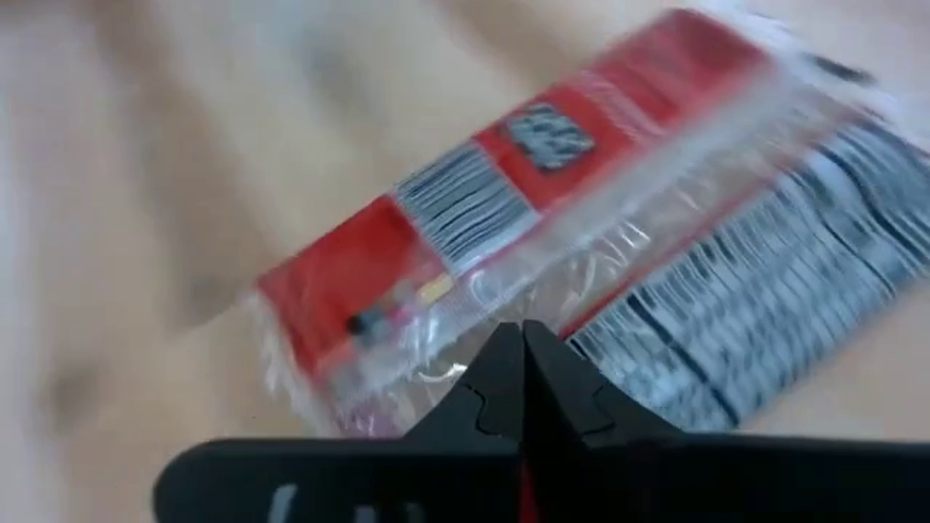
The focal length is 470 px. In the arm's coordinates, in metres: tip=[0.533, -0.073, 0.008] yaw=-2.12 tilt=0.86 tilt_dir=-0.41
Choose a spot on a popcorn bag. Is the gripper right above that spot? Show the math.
Popcorn bag: at (676, 212)
Where the gripper would land: (519, 356)
Error right in the image ≈ 0.042 m
Error up in the image ≈ 0.033 m
Image right, in the arm's axes = (cos(yaw), sin(yaw)) = (cos(-2.12), sin(-2.12)) = (-0.522, -0.853)
Image up, in the arm's axes = (-sin(yaw), cos(yaw)) = (0.853, -0.522)
Move = error right × image right + error up × image up = 0.042 × (-0.522, -0.853) + 0.033 × (0.853, -0.522) = (0.006, -0.053) m
New position = tip + move = (0.533, -0.073) + (0.006, -0.053) = (0.539, -0.126) m
Length of the move = √(0.006² + (-0.053)²) = 0.053 m
Lined up (within 0.02 m)? 0.053 ≥ 0.02, so no
